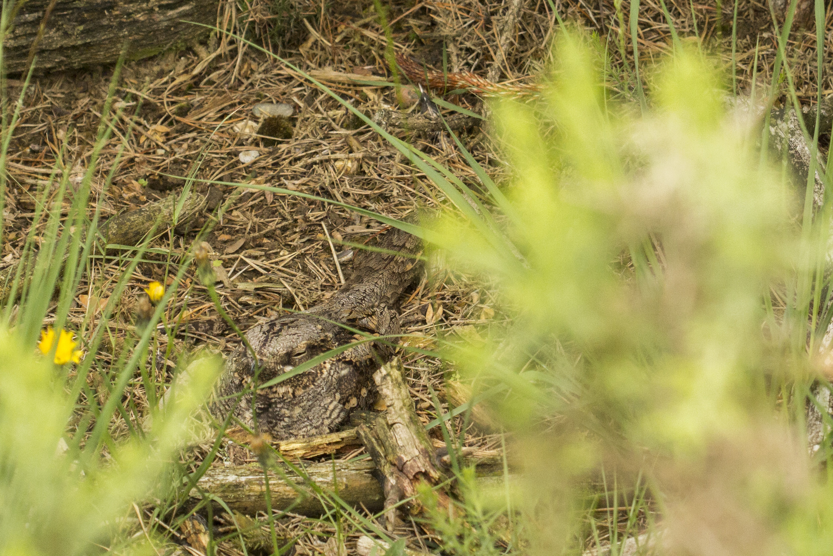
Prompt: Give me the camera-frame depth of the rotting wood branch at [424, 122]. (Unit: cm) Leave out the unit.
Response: 81.2

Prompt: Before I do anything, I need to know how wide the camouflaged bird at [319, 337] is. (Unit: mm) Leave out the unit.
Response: 98

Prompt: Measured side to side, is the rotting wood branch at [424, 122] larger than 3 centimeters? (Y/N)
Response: N

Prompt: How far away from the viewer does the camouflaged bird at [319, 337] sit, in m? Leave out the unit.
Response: 0.600

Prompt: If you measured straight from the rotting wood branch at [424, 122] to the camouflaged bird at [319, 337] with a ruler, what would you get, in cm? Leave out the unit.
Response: 31.6

